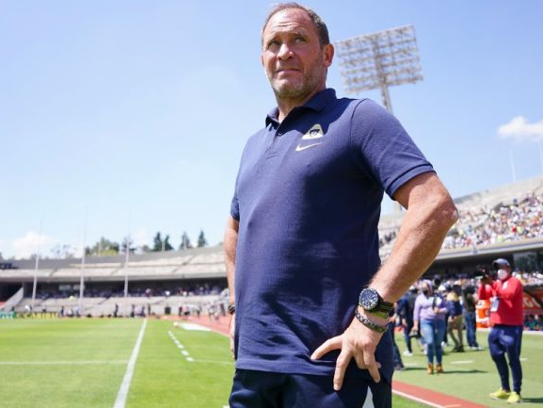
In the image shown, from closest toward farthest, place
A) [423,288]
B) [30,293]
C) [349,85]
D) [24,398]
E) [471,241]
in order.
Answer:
[24,398], [423,288], [471,241], [349,85], [30,293]

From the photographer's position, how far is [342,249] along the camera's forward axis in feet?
6.48

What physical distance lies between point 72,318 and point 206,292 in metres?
18.5

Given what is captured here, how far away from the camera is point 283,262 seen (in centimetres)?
201

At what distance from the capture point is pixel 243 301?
2180mm

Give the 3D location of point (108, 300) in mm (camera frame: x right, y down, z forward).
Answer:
(-23611, 13957, 73553)

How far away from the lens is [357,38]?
51.3 m

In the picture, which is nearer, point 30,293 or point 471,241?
point 471,241

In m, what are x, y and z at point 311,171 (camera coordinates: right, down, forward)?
(0.17, -0.14, 2.04)

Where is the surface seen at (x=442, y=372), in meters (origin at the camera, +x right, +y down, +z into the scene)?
(3.81, 3.74, 10.88)

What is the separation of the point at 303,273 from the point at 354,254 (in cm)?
22

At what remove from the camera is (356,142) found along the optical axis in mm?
2001

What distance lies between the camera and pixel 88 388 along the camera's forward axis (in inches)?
342

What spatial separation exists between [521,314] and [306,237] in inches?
301

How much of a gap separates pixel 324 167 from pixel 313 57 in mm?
642

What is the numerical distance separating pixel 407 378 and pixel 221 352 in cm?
730

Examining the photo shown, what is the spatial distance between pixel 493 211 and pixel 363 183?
4732cm

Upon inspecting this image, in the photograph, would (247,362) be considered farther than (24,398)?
No

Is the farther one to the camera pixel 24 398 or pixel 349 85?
pixel 349 85

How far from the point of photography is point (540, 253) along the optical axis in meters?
33.2

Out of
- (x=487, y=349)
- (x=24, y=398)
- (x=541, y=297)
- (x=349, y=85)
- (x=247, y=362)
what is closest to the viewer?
(x=247, y=362)

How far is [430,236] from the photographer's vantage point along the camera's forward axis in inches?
71.2

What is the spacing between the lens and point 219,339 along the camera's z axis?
22767 millimetres
